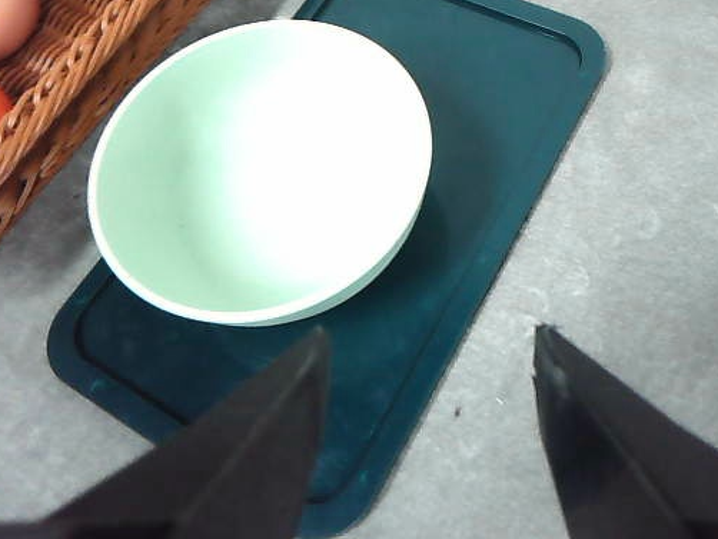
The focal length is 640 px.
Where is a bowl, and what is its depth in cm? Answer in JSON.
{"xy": [259, 173], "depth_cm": 30.1}
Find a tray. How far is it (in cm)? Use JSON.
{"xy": [507, 70], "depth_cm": 32.6}
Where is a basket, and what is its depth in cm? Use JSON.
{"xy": [103, 32], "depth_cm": 28.5}
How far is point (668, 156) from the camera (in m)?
0.302
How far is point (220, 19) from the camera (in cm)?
36.4
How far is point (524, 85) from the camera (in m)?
0.322
